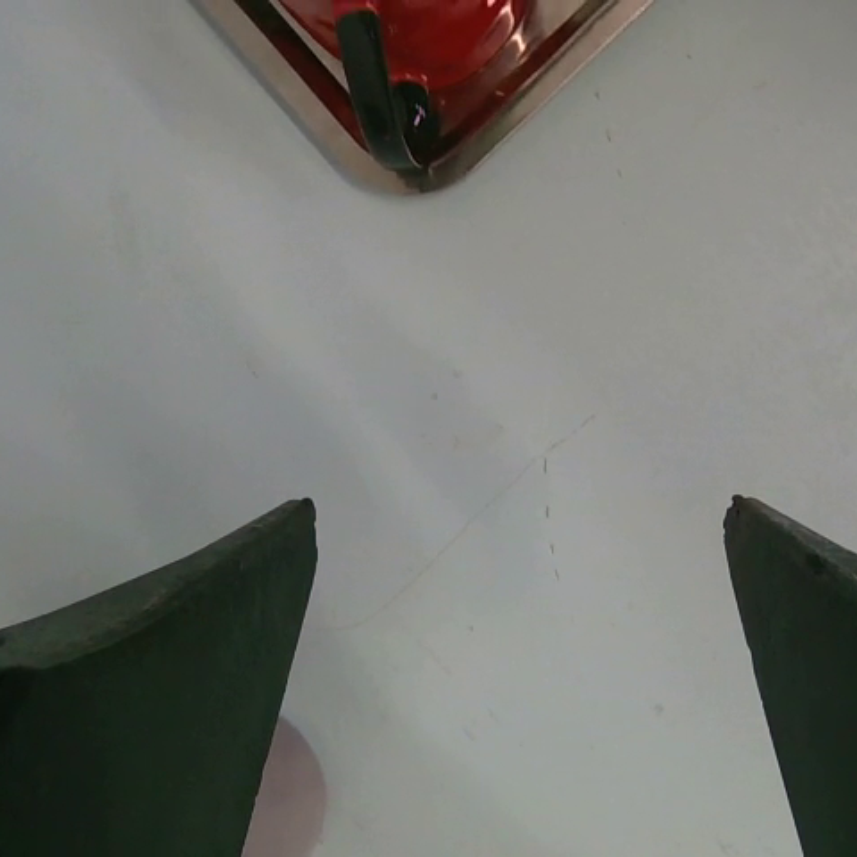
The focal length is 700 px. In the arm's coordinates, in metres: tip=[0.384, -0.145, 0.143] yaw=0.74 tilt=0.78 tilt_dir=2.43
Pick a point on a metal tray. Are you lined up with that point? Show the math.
Metal tray: at (565, 34)
Where the gripper would land if it went straight down: (561, 441)
Offset right in the image ≈ 0.002 m
Offset up in the image ≈ 0.150 m
Image right, in the arm's axes = (cos(yaw), sin(yaw)) = (cos(0.74), sin(0.74)) = (0.738, 0.674)
Image up, in the arm's axes = (-sin(yaw), cos(yaw)) = (-0.674, 0.738)
Move = offset right × image right + offset up × image up = 0.002 × (0.738, 0.674) + 0.150 × (-0.674, 0.738) = (-0.100, 0.112) m
New position = tip + move = (0.384, -0.145) + (-0.100, 0.112) = (0.284, -0.033) m
Distance to move = √((-0.100)² + 0.112²) = 0.150 m
Lined up (within 0.02 m)? 0.150 ≥ 0.02, so no
